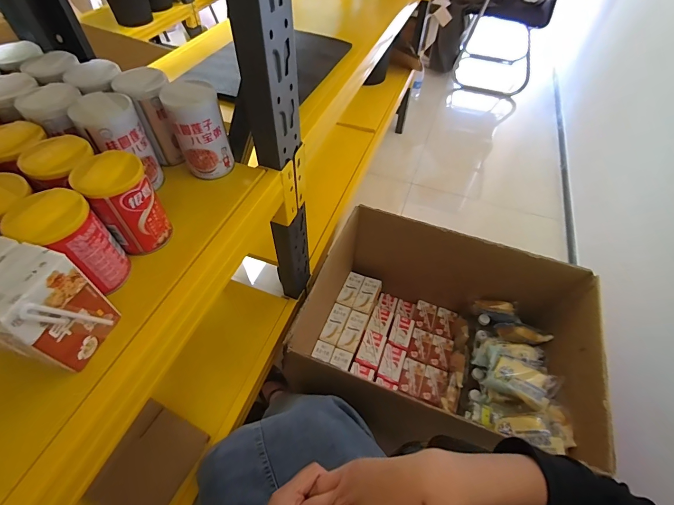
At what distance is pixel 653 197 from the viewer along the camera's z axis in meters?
1.23

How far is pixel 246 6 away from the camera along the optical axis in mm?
342

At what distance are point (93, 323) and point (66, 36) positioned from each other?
1.640ft

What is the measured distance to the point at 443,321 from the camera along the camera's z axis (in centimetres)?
108.4

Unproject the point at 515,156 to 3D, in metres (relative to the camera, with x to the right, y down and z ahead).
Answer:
(1.184, -0.637, 2.222)

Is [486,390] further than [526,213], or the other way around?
[526,213]

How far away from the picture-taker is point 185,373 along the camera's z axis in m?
0.63

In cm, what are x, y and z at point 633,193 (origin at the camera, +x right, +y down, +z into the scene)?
(115.3, -22.8, 130.2)

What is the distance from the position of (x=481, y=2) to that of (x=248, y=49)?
2.05 m

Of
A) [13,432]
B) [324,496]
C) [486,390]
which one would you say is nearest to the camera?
[324,496]

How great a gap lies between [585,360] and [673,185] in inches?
34.71

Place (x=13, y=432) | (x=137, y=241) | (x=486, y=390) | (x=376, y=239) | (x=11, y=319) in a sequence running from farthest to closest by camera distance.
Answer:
1. (x=376, y=239)
2. (x=486, y=390)
3. (x=13, y=432)
4. (x=137, y=241)
5. (x=11, y=319)

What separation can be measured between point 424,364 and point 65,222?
37.22 inches

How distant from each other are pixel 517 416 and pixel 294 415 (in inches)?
19.92

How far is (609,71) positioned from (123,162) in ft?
5.90

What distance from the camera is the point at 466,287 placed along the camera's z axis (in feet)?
3.42

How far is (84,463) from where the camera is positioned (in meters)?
0.29

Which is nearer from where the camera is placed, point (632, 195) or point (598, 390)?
point (598, 390)

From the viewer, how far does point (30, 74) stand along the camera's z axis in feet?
1.37

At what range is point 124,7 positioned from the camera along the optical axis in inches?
63.71

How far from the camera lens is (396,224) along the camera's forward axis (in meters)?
0.92

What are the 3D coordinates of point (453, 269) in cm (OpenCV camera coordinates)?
(35.1, 5.1, 100.9)

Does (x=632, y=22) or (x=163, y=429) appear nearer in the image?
(x=163, y=429)
